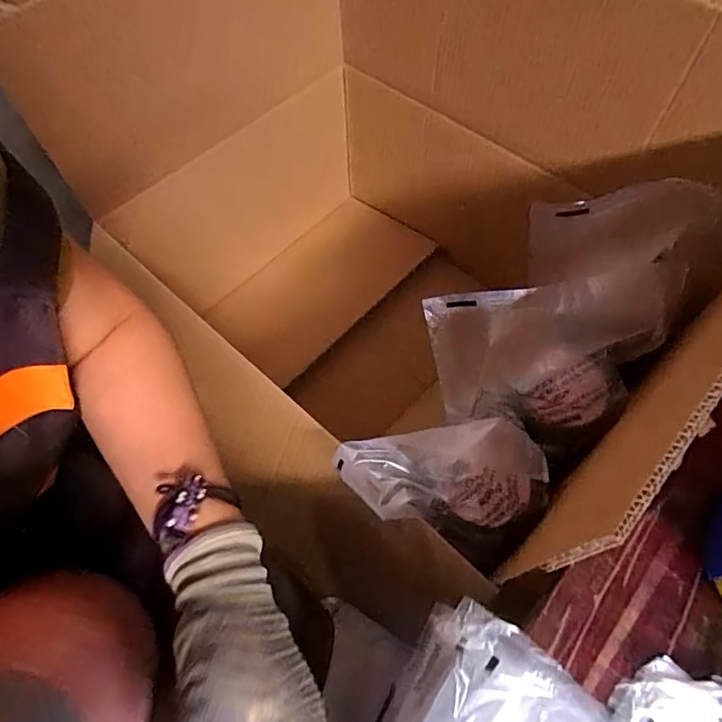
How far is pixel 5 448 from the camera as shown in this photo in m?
0.378

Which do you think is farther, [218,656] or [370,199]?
[370,199]

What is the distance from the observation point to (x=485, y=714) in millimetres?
287

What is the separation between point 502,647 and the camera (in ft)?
1.001

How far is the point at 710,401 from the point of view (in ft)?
0.896

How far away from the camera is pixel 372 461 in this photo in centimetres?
48.1

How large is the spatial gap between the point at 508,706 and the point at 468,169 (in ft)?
2.428

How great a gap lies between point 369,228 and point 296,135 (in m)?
0.234

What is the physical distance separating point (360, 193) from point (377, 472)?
72.3 centimetres

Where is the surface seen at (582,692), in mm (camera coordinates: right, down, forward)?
(125, 187, 290)

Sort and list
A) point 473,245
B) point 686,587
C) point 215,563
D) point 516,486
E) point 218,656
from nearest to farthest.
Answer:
point 218,656 < point 215,563 < point 686,587 < point 516,486 < point 473,245

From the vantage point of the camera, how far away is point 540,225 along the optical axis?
2.769 feet

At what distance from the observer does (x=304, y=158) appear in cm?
106.6

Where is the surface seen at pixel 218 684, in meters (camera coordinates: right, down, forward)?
(-0.062, 0.141, 0.225)

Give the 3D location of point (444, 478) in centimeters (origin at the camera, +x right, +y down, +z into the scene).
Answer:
(7.9, 11.1, 48.7)

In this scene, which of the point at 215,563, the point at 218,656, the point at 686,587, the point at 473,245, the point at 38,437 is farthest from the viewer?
the point at 473,245

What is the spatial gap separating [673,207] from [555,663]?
1.904ft

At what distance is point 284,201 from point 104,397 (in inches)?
36.45

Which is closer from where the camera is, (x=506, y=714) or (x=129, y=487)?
(x=506, y=714)

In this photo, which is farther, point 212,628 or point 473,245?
point 473,245

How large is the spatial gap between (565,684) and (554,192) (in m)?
0.658

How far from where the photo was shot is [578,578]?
1.056 ft

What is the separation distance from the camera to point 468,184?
85.2 centimetres
